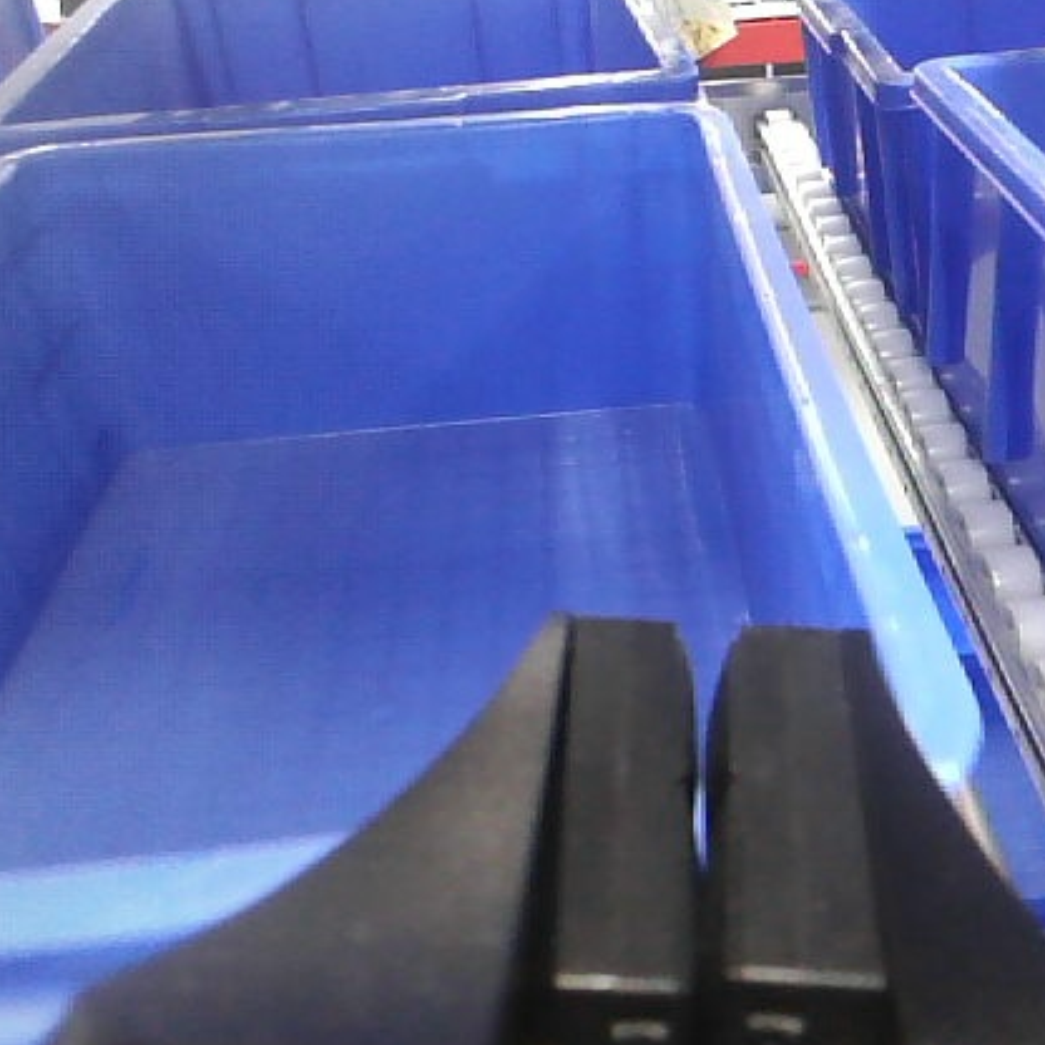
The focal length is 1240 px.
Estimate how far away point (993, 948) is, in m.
0.077
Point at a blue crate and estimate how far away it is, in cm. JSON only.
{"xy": [458, 18], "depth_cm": 104.0}
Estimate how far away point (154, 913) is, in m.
0.218
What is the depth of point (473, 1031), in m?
0.062
